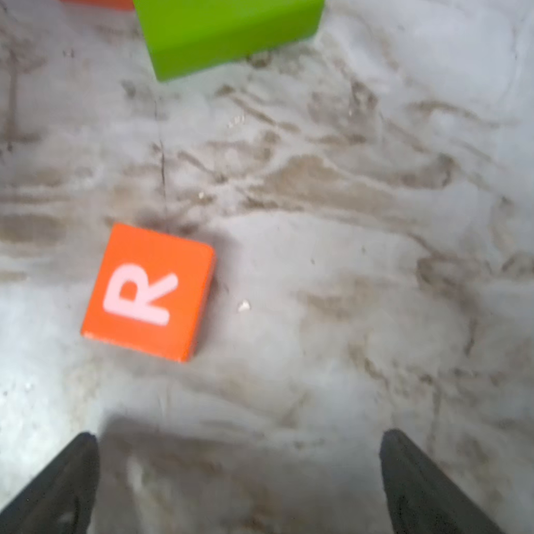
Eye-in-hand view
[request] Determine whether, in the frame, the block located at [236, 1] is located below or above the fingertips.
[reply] Above
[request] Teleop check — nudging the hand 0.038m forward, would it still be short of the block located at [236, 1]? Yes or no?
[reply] Yes
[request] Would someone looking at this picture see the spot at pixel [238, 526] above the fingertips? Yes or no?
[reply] No
